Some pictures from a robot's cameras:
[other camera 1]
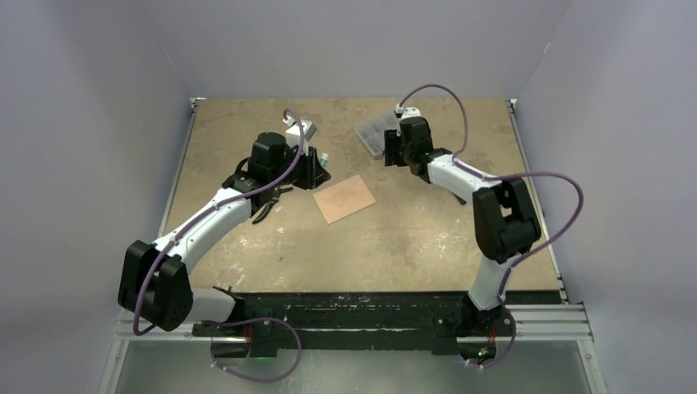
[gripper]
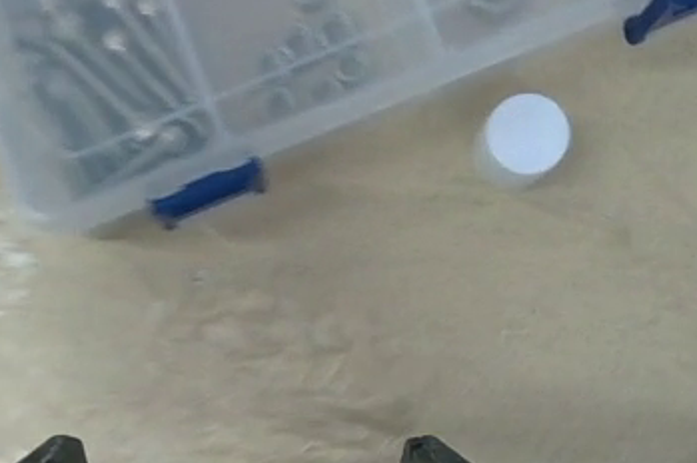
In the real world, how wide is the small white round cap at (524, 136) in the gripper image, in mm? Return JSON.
{"estimate_mm": 20}
